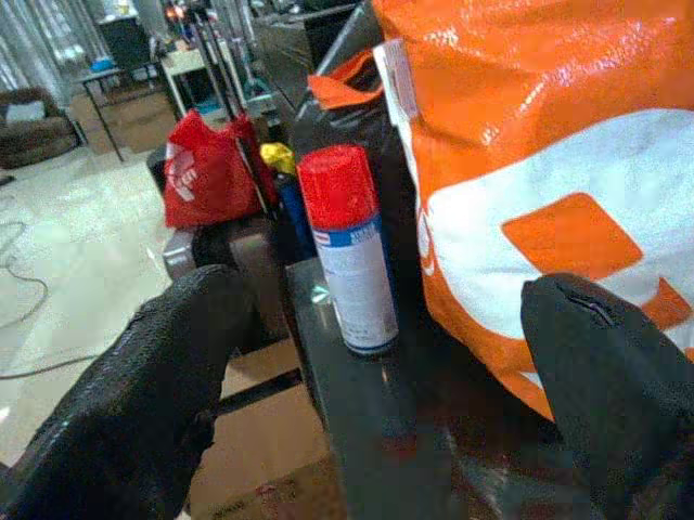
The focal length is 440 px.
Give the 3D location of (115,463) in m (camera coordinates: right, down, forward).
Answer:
(-0.031, 0.027, 0.059)

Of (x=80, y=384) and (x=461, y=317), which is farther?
(x=461, y=317)

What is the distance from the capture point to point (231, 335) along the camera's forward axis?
9.0 centimetres

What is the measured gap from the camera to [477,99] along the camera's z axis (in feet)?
0.778

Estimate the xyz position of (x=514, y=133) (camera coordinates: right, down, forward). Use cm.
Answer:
(8.7, -6.7, 23.2)

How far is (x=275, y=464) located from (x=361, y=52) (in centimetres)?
61.8

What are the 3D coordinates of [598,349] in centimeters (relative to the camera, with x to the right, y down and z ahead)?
(4.1, 1.4, 7.2)

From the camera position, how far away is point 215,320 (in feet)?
0.277

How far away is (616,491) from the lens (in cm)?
6.9

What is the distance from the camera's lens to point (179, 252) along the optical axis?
86.9cm

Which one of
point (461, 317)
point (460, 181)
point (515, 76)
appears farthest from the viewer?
point (461, 317)

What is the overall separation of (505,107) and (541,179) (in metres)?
0.043

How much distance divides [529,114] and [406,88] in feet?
0.246

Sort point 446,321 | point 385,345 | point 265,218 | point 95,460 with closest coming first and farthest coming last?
point 95,460 < point 446,321 < point 385,345 < point 265,218

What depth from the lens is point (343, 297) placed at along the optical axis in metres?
0.384

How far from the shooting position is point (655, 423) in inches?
2.38

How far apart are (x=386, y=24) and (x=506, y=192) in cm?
11.8

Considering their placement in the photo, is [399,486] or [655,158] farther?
[399,486]

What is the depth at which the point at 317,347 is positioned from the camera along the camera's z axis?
1.474 ft

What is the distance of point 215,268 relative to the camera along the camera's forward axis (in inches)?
3.64

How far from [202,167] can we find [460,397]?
67.4 centimetres

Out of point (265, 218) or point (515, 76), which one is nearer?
point (515, 76)

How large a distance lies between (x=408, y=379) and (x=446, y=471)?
0.088 metres
